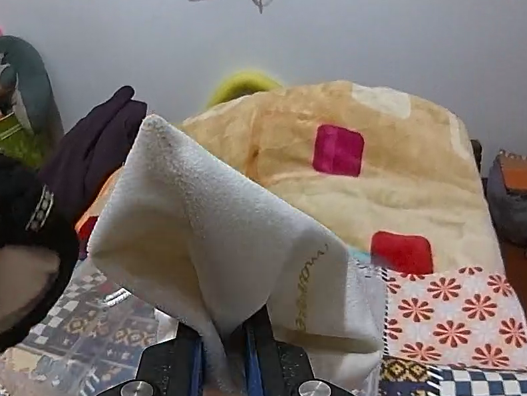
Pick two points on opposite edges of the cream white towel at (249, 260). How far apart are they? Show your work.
Actual span ~ 4.3 cm
Endpoints: (201, 335), (288, 203)
Apparent span = sqrt((288 - 201)**2 + (335 - 203)**2) = 158 px
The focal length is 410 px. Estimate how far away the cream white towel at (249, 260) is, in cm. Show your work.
Distance from the camera = focal length * actual span / apparent span = 410 * 4.3 / 158 = 11.2 cm
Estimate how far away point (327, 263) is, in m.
0.120
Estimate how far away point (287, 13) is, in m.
1.333
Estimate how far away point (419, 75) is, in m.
1.299
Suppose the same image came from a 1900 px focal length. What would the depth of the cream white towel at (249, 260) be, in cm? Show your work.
Distance from the camera = focal length * actual span / apparent span = 1900 * 4.3 / 158 = 51.7 cm
